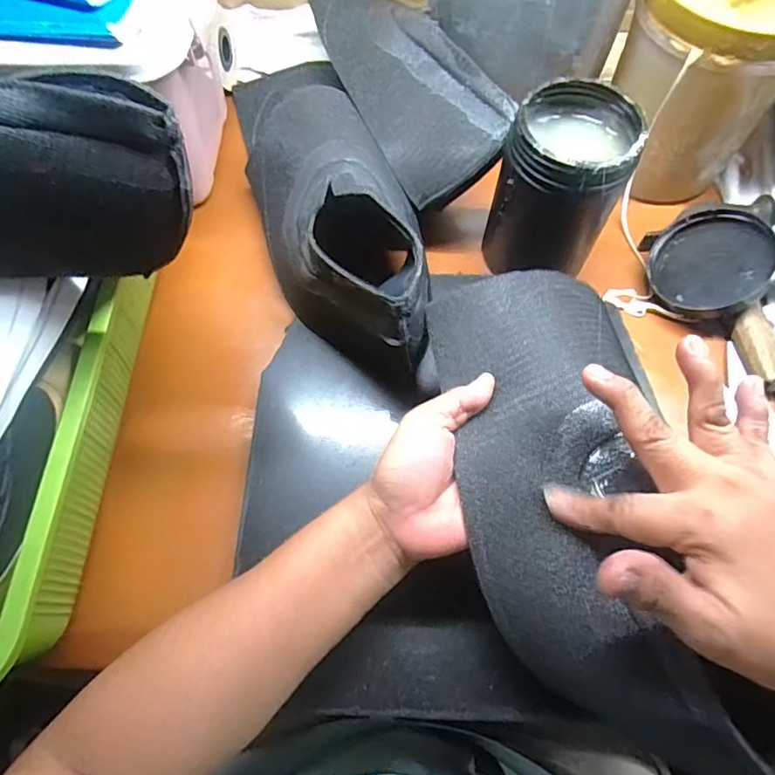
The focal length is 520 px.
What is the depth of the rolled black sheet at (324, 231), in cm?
41.4
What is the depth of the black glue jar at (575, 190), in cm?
41.9
